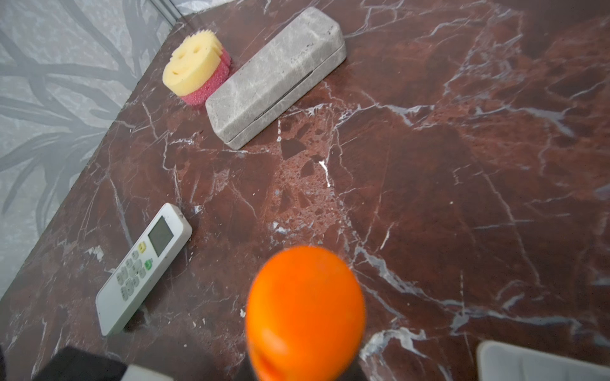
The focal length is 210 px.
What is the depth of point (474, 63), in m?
0.171
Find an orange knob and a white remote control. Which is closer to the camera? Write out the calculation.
Orange knob: pixel (306, 314), depth ~ 6.4 cm
White remote control: pixel (147, 261), depth ~ 22.6 cm
Comparison: 6.4 < 22.6
Answer: orange knob
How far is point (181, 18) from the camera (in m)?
0.507
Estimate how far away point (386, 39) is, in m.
0.218
